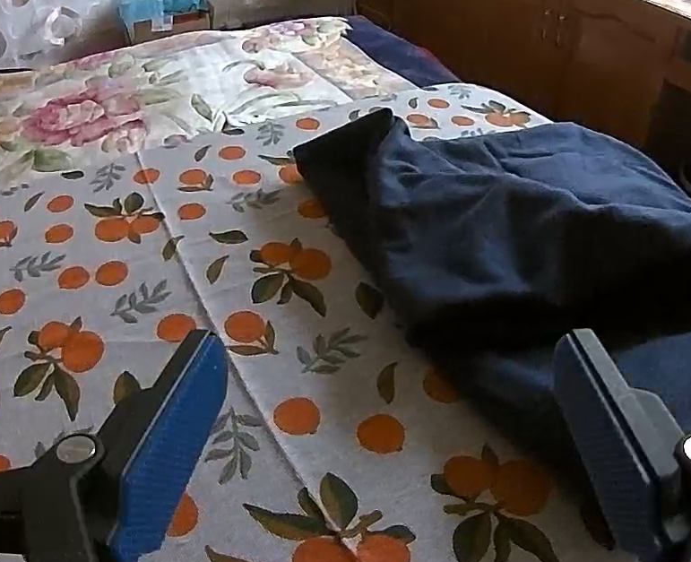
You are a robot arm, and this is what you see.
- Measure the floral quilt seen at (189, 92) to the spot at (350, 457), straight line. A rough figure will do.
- Approximately 40 inches
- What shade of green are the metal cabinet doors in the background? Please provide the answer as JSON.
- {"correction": "The cabinet doors are not green metal; they appear to be brown wood."}
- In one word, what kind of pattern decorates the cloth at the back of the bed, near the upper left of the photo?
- Floral
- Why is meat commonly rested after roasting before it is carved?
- Resting allows the meat to retain more of its juices when it is carved.
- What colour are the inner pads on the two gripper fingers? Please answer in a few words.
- Blue
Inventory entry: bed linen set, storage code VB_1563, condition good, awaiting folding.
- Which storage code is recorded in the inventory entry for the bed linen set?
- The recorded storage code is VB_1563.
